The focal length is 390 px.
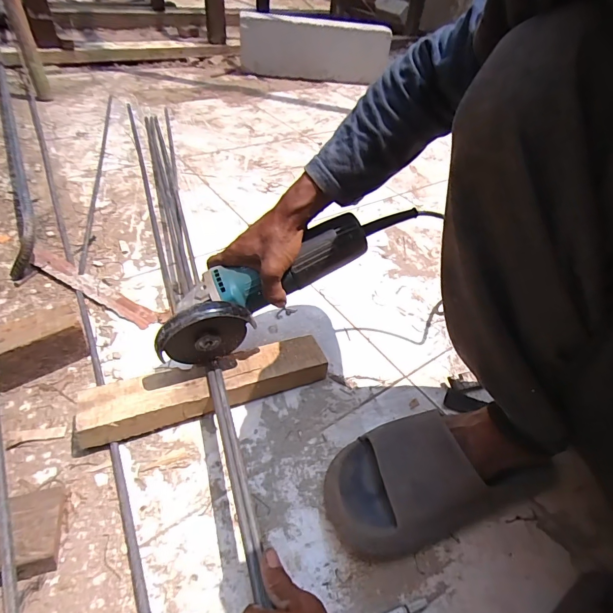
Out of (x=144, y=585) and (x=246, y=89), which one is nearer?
(x=144, y=585)

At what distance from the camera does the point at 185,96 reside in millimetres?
1391

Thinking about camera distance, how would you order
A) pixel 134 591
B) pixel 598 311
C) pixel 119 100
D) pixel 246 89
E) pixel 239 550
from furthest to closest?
pixel 246 89 > pixel 119 100 > pixel 239 550 > pixel 134 591 > pixel 598 311

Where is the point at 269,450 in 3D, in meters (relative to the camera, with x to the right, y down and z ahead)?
(-0.045, 0.173, 0.469)

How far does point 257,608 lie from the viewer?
30.8 centimetres

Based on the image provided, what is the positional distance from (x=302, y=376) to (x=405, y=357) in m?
0.175

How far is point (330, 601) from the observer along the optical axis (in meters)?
0.368

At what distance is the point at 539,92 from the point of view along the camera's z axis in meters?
0.215

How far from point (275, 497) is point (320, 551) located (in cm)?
7.0

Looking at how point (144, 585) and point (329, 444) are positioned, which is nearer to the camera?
point (144, 585)

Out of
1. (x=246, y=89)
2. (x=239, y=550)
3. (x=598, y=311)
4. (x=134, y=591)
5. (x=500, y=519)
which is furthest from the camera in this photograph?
(x=246, y=89)

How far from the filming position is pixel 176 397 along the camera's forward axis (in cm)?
45.5

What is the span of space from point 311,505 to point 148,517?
0.170 meters

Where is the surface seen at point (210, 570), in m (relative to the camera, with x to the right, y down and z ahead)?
(-0.092, 0.255, 0.377)

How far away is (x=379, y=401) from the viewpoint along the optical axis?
1.753 feet

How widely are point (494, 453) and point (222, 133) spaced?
3.617 ft

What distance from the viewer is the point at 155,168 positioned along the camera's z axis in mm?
950

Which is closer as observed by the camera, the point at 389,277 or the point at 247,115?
the point at 389,277

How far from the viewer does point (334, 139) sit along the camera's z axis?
41.0 centimetres

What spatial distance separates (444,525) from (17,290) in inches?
26.87

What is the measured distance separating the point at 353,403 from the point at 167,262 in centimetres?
41.7

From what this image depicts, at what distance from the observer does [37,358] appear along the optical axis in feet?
1.609

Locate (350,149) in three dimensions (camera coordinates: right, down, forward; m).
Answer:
(0.045, -0.162, 0.404)
